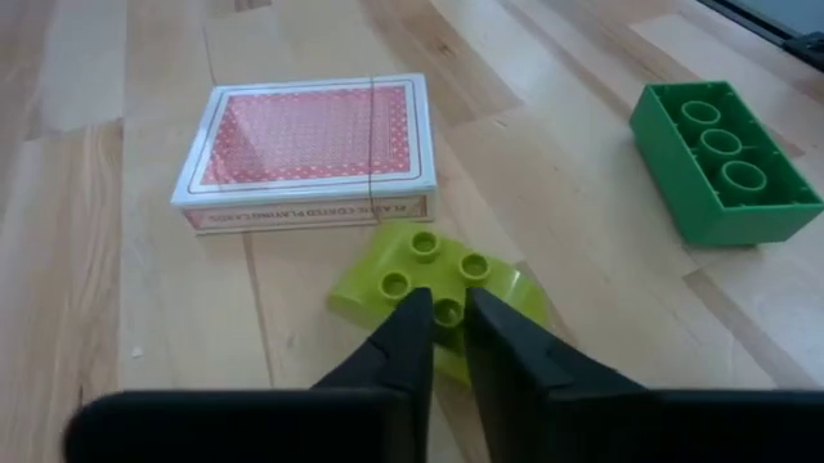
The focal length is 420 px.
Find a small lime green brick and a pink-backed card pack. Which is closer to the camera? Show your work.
Small lime green brick: at (413, 259), depth: about 12.2 cm
Pink-backed card pack: at (310, 158), depth: about 15.3 cm
Depths: 12.2 < 15.3
Closer to the camera: small lime green brick
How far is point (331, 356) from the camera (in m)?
0.127
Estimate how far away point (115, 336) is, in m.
0.133
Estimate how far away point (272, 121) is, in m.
0.165
